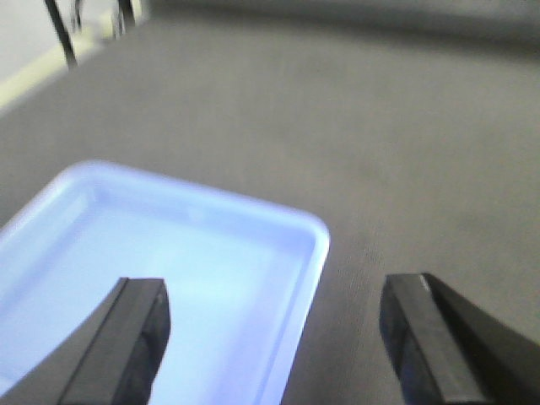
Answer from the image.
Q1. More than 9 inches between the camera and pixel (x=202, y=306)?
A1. yes

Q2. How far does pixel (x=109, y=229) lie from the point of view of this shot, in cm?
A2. 48.7 centimetres

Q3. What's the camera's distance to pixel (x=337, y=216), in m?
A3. 0.495 metres

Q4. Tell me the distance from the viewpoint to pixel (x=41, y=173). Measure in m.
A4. 0.563 metres

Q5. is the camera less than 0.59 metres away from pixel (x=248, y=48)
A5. no

